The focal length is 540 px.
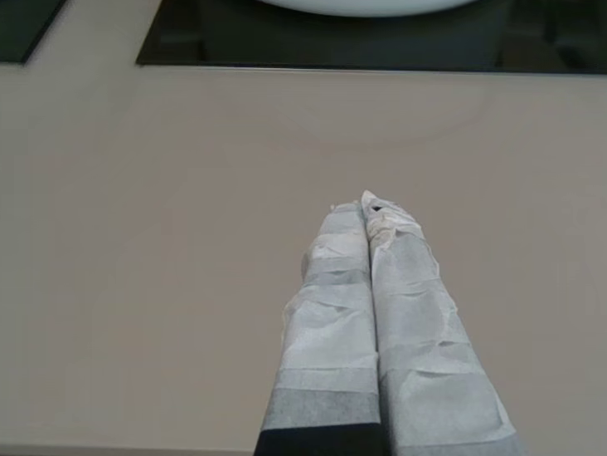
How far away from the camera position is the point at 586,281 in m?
0.248

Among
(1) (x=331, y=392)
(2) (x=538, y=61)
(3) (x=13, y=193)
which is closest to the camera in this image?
(1) (x=331, y=392)

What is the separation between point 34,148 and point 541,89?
12.46 inches

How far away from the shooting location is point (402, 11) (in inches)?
15.55

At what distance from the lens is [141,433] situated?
0.214 meters

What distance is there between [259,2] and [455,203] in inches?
9.44

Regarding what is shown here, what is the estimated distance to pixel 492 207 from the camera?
27.9 cm

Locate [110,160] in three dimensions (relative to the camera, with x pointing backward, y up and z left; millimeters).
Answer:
(-315, 39, 112)

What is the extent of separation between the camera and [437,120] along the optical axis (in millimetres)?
326

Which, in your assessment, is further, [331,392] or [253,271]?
[253,271]

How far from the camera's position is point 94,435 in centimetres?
21.4

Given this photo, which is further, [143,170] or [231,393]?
[143,170]

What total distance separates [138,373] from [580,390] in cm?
18.7

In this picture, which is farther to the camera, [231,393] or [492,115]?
[492,115]

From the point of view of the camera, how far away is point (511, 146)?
30.8 cm

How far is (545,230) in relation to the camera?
26.8cm

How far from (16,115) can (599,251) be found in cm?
34.9

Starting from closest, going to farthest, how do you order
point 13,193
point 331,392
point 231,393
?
point 331,392 < point 231,393 < point 13,193

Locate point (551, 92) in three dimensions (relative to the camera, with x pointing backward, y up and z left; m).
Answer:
(-0.337, 0.086, -0.159)

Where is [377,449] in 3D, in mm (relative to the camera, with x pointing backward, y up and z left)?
(-70, -30, -10)

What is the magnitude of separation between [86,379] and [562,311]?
0.214 m

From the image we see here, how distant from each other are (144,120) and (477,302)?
8.84 inches

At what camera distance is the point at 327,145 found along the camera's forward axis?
12.39 inches
